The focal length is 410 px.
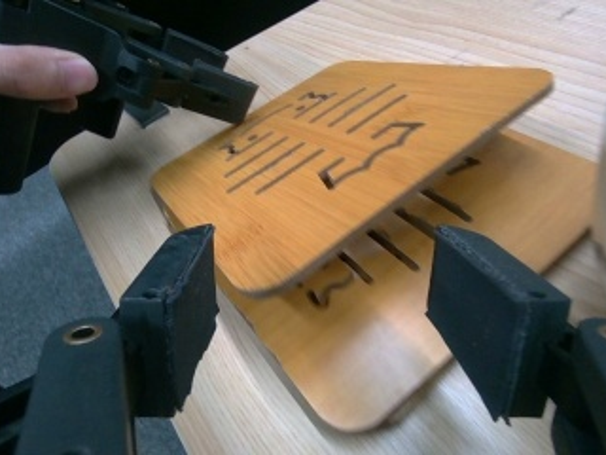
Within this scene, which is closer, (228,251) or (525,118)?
(228,251)

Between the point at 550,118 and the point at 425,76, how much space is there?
0.207 ft

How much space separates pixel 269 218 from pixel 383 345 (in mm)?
56

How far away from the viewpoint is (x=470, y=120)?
0.481 ft

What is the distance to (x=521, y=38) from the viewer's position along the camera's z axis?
24.2 centimetres

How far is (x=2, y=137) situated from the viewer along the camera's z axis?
195 millimetres

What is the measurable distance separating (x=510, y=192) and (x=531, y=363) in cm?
10.6

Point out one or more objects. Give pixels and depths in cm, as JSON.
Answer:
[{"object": "top coaster", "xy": [343, 179], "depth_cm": 14.6}]

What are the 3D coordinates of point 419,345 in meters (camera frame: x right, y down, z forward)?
(0.036, 0.037, 0.130)

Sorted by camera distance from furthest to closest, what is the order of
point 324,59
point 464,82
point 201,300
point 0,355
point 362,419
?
point 0,355
point 324,59
point 464,82
point 362,419
point 201,300

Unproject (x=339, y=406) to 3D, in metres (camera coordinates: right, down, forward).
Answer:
(0.011, 0.054, 0.123)

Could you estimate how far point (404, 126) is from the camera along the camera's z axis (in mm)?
160

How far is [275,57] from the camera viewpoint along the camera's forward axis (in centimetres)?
28.8

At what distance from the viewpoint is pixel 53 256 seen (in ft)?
3.774

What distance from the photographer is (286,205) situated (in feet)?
0.478

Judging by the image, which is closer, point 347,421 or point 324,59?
point 347,421

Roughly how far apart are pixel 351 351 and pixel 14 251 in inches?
54.85

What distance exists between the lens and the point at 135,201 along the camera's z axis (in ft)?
0.715
